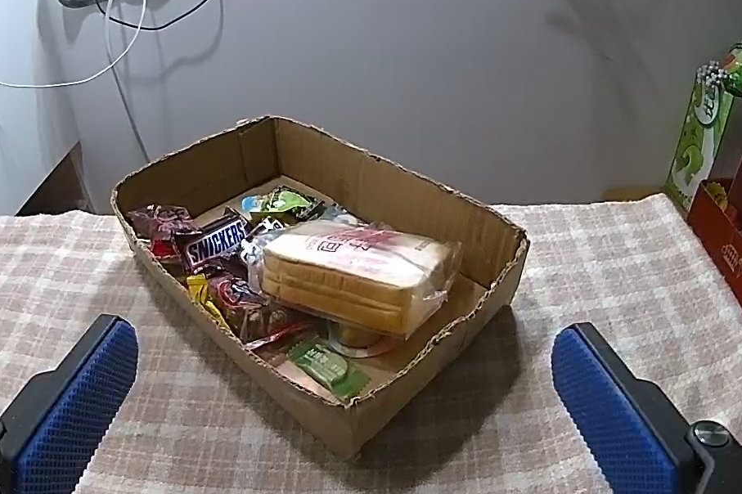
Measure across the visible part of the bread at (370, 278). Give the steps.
Real span ≈ 10.7 cm
Edges: (262, 256), (446, 294)
Span in pixels = √((446 - 262)² + (294 - 256)²) = 188 px
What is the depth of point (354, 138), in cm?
79.9
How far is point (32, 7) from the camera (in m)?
0.656
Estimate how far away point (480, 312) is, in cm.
25.1
